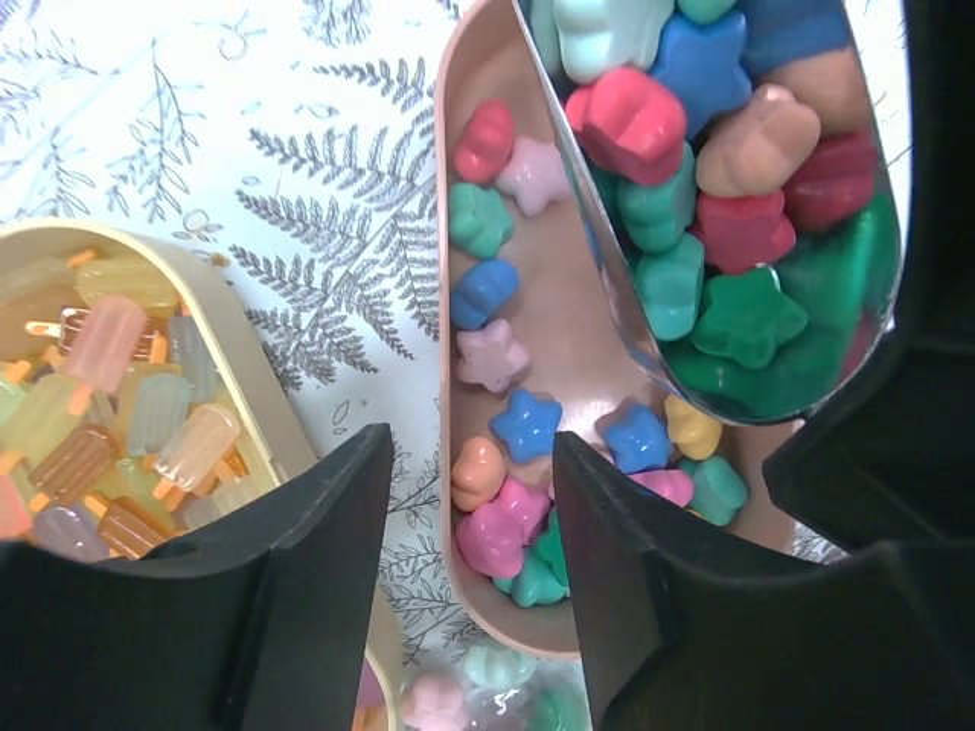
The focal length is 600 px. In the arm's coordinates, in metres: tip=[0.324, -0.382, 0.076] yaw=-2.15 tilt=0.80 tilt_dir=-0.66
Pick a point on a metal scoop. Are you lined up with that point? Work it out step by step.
Metal scoop: pixel (780, 381)
Where the gripper would land if it went straight down: (460, 416)
Offset right in the image ≈ 0.066 m
Offset up in the image ≈ 0.018 m
Image right, in the arm's axes = (cos(yaw), sin(yaw)) = (cos(-2.15), sin(-2.15)) = (-0.547, -0.837)
Image up, in the arm's axes = (-sin(yaw), cos(yaw)) = (0.837, -0.547)
Move = offset right × image right + offset up × image up = 0.066 × (-0.547, -0.837) + 0.018 × (0.837, -0.547) = (-0.021, -0.065) m
Target = tip + move = (0.324, -0.382) + (-0.021, -0.065) = (0.303, -0.447) m
Length of the move = √((-0.021)² + (-0.065)²) = 0.068 m
Lined up (within 0.02 m)? 0.068 ≥ 0.02, so no
